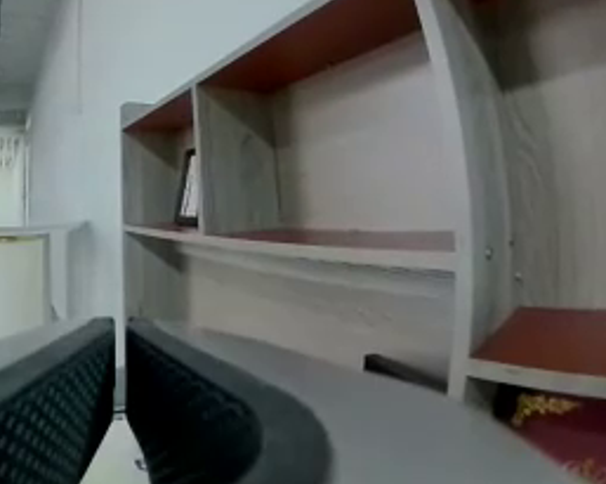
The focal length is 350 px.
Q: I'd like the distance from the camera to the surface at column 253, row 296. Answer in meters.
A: It's about 0.588 meters away.
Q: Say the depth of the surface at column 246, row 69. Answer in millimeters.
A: 405 millimeters from the camera.
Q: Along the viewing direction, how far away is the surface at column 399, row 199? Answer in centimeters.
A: Maybe 41.1 centimeters.
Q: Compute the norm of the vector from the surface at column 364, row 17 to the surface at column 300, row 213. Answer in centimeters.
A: About 26.4 centimeters, straight-line.
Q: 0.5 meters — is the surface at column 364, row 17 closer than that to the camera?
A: yes
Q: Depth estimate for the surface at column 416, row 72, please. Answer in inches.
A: It's 14.6 inches away.
